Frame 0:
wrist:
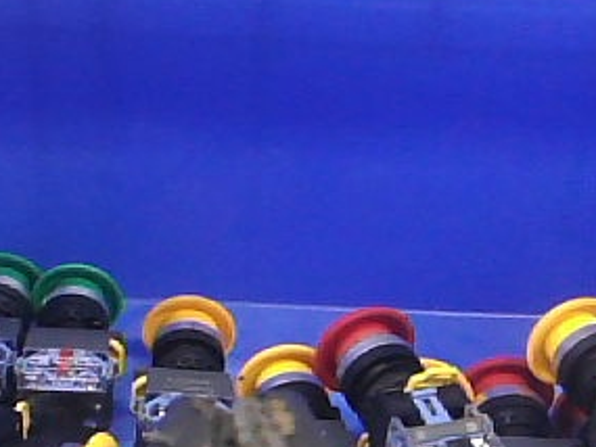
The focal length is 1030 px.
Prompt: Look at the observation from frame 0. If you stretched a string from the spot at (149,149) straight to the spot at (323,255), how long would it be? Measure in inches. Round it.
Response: 4 in

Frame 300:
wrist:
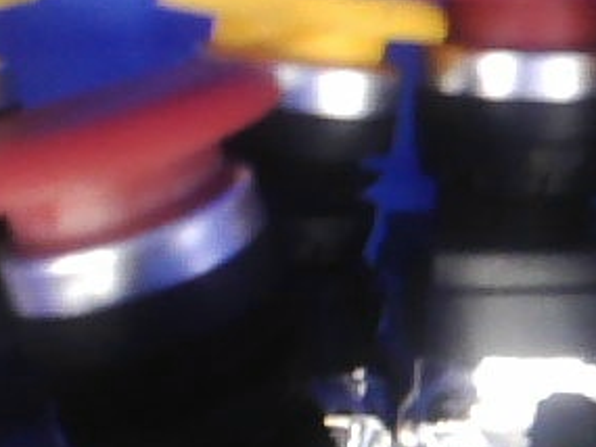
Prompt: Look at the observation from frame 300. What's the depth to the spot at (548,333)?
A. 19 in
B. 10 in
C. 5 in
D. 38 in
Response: C

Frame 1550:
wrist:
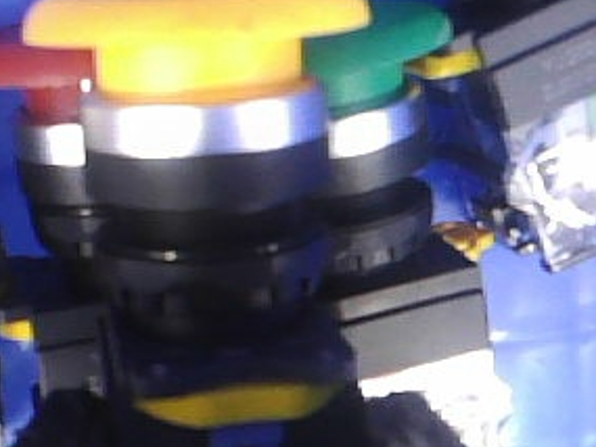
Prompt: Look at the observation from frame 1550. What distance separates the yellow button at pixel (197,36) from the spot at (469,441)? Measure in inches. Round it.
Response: 3 in

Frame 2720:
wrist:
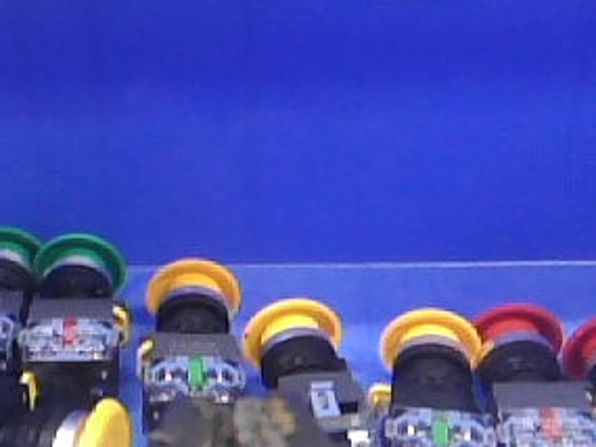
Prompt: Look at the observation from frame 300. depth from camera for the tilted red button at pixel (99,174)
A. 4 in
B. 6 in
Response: A

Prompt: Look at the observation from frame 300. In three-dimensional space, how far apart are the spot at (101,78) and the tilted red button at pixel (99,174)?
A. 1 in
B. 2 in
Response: B

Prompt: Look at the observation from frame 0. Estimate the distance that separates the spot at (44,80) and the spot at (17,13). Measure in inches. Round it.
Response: 1 in

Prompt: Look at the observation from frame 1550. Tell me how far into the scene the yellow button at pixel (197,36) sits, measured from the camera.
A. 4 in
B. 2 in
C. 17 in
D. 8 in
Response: A

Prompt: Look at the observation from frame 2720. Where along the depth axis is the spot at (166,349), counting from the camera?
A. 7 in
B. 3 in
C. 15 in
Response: C

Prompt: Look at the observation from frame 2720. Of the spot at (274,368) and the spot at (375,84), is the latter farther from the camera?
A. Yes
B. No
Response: A

